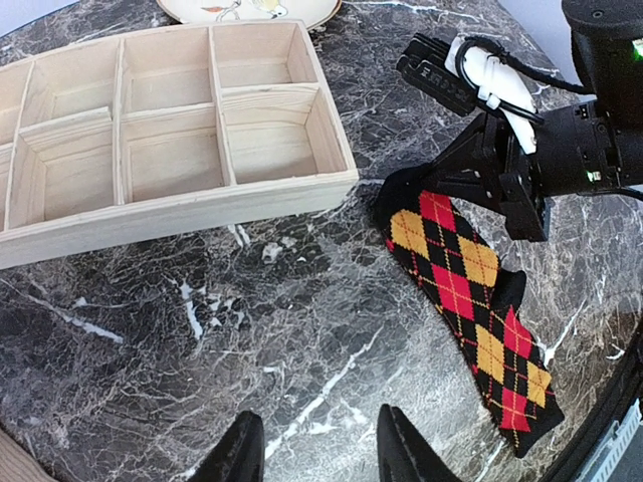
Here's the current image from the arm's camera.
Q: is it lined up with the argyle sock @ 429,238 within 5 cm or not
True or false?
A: false
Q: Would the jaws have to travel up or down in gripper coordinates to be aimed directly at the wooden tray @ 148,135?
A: up
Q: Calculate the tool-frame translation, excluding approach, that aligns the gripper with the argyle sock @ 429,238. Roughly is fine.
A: right by 9 cm; down by 2 cm
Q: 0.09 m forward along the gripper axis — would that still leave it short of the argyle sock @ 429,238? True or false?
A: true
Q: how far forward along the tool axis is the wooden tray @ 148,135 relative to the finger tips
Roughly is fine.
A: 18 cm
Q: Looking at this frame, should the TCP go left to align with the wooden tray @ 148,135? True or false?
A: true
